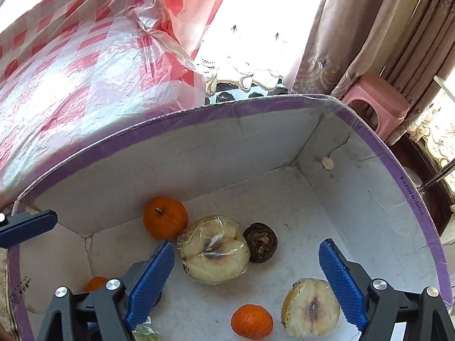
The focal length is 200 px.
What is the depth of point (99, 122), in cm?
12.2
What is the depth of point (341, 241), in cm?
22.5
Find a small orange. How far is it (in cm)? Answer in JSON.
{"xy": [252, 321], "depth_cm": 14.5}
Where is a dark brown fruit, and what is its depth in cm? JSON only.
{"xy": [261, 240], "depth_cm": 19.0}
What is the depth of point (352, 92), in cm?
78.8
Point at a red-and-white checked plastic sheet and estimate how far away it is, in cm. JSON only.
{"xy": [97, 60], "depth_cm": 16.6}
